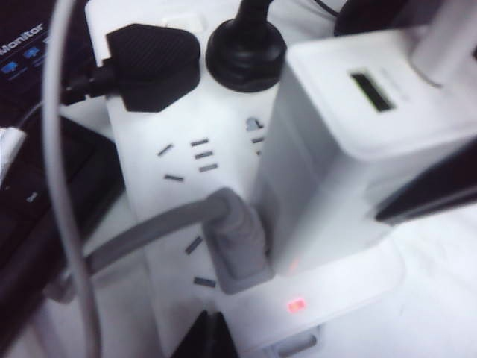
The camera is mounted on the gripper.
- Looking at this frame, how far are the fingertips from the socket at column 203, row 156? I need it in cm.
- ~6.6 cm.
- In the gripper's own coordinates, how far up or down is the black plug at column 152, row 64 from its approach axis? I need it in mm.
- Up: 54 mm.
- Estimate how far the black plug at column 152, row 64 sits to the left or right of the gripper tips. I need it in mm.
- Left: 29 mm.
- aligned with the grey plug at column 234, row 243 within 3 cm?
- Yep.
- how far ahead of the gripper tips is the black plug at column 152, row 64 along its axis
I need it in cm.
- ~7.7 cm.
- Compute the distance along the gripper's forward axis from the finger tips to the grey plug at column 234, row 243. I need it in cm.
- ~0.9 cm.
